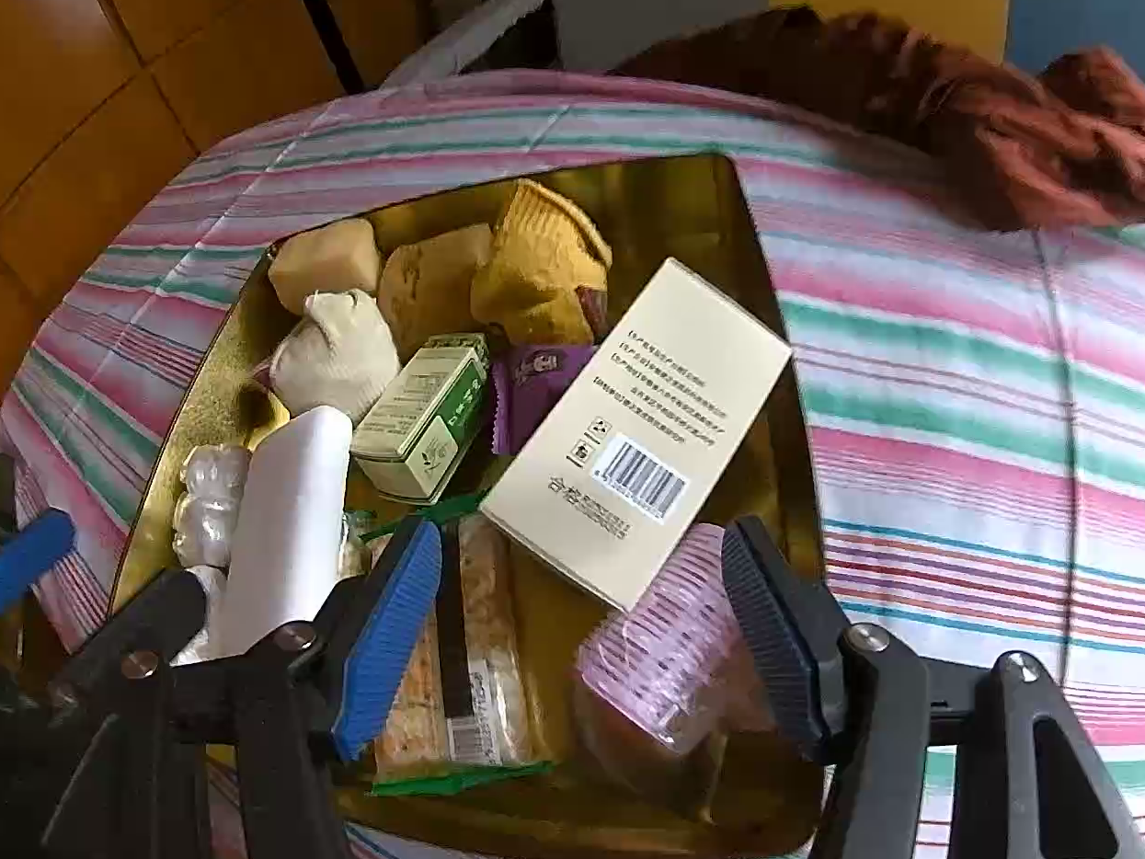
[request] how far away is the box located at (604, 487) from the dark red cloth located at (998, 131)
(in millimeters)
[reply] 306
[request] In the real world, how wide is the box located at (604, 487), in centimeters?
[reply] 4.9
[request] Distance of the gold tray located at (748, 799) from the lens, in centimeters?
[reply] 13.6
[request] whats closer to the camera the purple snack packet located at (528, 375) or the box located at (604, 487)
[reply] box
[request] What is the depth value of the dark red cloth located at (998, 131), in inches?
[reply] 9.4
